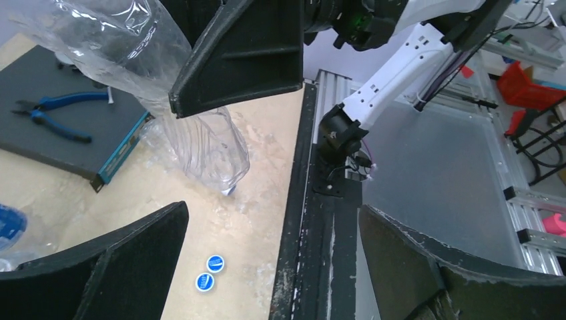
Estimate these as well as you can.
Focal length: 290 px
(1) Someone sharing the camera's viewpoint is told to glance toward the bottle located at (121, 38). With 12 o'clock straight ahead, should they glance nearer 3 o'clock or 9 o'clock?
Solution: 9 o'clock
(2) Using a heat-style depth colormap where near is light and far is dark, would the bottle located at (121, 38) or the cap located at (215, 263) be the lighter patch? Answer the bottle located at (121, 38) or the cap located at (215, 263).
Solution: The bottle
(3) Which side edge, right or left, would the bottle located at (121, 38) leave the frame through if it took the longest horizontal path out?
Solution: Right
